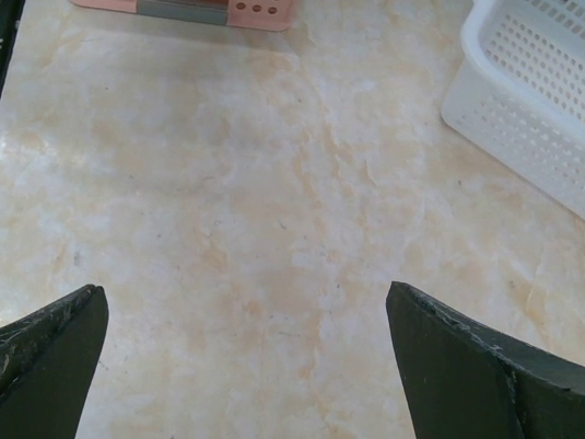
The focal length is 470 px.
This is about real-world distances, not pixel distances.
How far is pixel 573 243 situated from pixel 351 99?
24.8cm

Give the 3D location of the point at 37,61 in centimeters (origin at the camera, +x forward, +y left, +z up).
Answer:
(37.3, 20.8, 12.9)

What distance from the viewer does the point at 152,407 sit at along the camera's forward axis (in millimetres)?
310

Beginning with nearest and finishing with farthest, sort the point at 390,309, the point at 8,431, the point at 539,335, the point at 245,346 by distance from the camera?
the point at 8,431 < the point at 390,309 < the point at 245,346 < the point at 539,335

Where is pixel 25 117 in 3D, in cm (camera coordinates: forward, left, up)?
(35.5, 20.8, 7.9)

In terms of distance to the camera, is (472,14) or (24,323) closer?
(24,323)

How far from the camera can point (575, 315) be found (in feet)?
1.413

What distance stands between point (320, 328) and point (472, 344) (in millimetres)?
271

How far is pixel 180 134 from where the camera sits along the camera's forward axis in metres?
0.386

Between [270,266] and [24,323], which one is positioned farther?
[270,266]

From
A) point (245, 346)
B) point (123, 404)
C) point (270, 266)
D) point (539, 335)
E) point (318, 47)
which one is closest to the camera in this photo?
point (123, 404)

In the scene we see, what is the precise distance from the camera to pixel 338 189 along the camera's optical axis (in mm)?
408

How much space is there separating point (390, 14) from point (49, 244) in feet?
1.292

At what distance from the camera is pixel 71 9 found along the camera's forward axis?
39.9 centimetres

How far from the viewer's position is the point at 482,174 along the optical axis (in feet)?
1.500

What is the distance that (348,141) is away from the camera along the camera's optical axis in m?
0.428

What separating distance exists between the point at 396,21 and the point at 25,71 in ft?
1.161

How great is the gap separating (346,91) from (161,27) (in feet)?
0.579

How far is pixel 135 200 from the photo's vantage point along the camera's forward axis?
356 millimetres

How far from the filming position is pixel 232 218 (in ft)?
1.223

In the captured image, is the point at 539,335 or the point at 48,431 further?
the point at 539,335

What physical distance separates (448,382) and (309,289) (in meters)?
0.266

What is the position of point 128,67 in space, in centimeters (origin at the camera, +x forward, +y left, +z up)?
(39.4, 14.0, 12.9)
